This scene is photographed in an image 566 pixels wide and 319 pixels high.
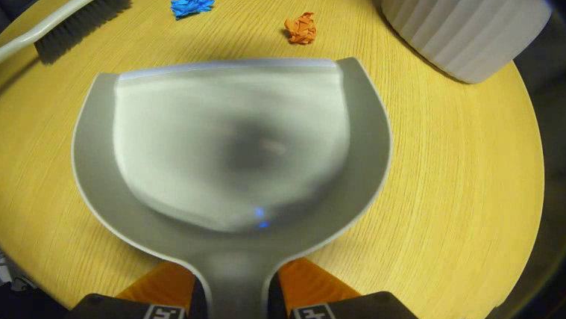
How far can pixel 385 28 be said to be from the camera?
0.788ft

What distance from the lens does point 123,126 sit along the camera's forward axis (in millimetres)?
150

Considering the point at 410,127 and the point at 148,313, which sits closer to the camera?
the point at 148,313

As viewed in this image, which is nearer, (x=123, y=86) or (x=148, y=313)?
(x=148, y=313)

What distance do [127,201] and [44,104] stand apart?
0.175 meters

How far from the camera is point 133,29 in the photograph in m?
0.191

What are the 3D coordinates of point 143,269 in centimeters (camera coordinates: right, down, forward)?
(-9.1, 9.0, 12.9)

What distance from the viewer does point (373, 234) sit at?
161mm

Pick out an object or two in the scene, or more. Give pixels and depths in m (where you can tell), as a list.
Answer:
- yellow wooden desk (452, 182)
- blue paper scrap (192, 1): 0.187 m
- grey plastic dustpan (236, 144): 0.163 m

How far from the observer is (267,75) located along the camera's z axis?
170mm

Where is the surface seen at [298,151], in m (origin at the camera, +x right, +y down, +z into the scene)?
(0.011, -0.006, 0.168)

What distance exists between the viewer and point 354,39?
221 mm

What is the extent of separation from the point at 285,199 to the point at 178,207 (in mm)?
72

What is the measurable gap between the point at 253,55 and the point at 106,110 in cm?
13.8

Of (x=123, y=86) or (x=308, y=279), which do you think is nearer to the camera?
(x=308, y=279)

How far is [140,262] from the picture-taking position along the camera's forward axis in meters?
0.130

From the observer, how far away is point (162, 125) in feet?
0.513

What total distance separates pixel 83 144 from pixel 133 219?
0.066 meters
